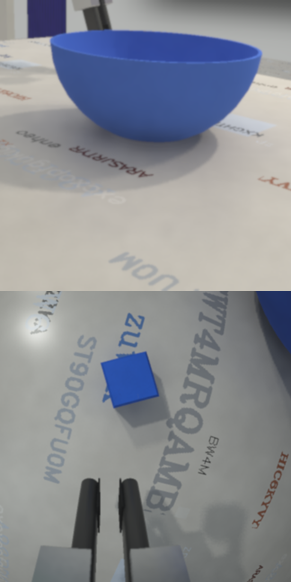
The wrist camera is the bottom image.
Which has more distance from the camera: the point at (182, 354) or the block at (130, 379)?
point at (182, 354)

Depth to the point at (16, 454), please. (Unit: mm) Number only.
145

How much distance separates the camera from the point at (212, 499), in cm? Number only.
17.9

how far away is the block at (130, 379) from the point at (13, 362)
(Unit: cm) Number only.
10.2

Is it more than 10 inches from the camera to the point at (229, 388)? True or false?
false

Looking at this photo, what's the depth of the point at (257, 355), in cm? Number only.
16.5

